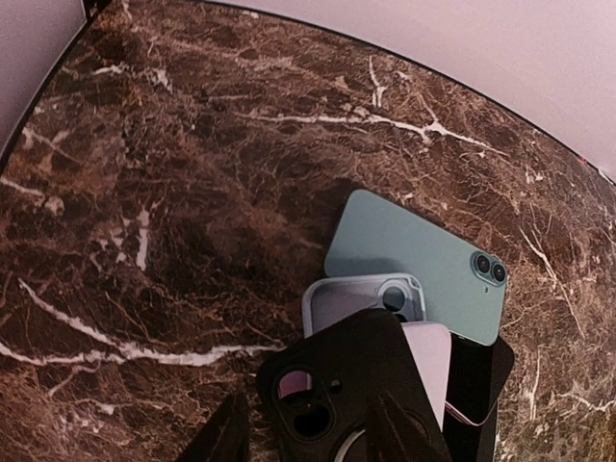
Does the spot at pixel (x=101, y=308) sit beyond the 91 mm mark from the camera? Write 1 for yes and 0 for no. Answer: 1
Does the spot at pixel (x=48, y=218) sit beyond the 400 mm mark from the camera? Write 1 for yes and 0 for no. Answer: 0
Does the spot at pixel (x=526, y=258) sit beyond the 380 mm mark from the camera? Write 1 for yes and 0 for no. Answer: 0
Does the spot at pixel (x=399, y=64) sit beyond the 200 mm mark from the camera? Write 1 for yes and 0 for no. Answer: 1
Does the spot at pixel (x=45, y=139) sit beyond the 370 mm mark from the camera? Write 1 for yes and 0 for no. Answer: 0
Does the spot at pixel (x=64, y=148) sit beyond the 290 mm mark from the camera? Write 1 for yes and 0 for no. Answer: 0
